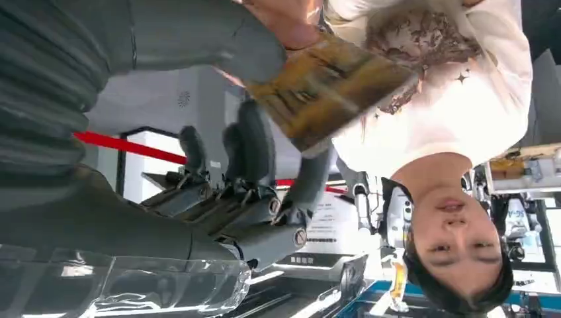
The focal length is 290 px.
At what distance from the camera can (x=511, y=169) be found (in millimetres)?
2281

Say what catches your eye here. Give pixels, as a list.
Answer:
- card (327, 85)
- person (456, 100)

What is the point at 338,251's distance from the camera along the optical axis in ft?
23.408
